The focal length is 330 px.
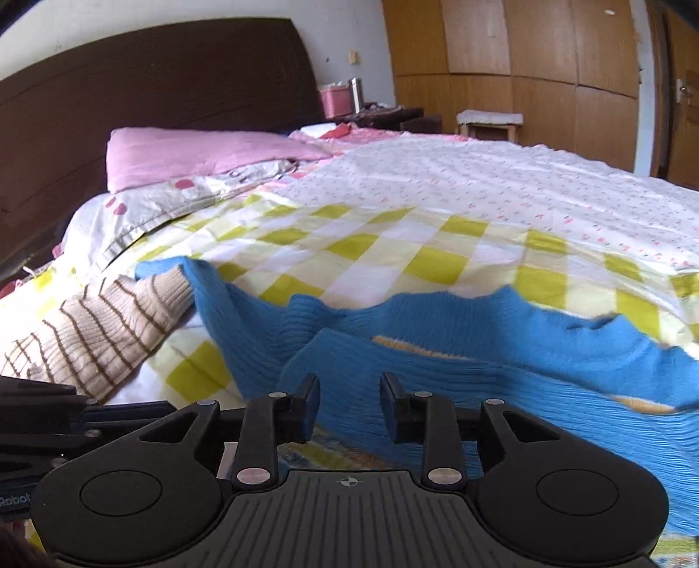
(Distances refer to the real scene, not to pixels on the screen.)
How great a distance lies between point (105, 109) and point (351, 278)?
0.969m

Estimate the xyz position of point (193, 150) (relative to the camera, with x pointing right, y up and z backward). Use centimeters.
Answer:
(-43.7, 42.0, -76.2)

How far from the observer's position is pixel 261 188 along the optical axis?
28.03 inches

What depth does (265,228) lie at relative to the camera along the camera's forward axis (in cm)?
50.2

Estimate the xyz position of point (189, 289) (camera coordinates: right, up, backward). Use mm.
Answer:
(-162, 13, -301)

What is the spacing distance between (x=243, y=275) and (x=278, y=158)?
1.968 ft

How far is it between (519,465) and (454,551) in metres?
0.026

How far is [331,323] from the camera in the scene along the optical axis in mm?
266

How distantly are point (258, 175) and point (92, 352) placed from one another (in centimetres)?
64.9

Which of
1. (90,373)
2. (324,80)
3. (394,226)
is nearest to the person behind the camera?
(90,373)

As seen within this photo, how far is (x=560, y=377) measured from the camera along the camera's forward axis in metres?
0.193

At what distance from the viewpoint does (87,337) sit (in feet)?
0.845

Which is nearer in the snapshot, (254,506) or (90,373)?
(254,506)

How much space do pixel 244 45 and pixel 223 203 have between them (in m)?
0.851

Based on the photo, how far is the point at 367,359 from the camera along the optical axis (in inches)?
8.48

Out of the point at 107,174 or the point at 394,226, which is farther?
the point at 107,174

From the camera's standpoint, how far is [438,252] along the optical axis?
0.362m

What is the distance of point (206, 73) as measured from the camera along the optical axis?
0.865 metres

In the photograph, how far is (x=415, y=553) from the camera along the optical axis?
3.7 centimetres

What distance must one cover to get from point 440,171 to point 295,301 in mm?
562

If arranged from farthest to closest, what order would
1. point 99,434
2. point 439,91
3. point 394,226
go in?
point 439,91
point 394,226
point 99,434

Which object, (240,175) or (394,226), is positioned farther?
(240,175)

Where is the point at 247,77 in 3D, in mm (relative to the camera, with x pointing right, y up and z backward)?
(-395, 867, -995)
